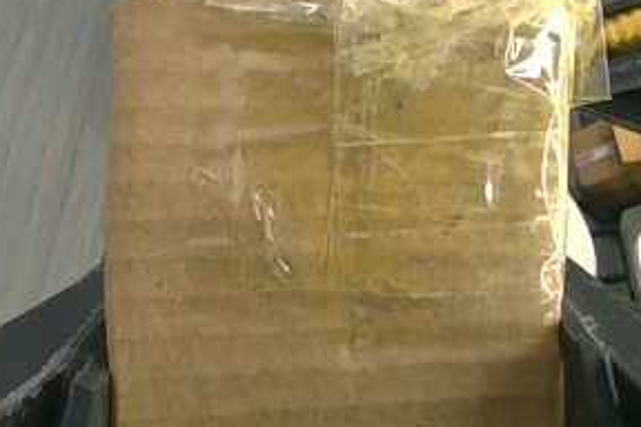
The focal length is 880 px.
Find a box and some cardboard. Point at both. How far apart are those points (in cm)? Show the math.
Box: pixel (617, 174), depth ≈ 329.9 cm
Cardboard: pixel (334, 207), depth ≈ 9.7 cm
Difference across the image ≈ 97.9 cm
Depth difference = 329.9 − 9.7 = 320.2 cm
Straight-line distance = √(difference across the image² + depth difference²) = √(97.9² + 320.2²) = 334.8 cm
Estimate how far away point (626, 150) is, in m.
3.327
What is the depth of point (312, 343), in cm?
9.5
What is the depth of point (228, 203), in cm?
9.6
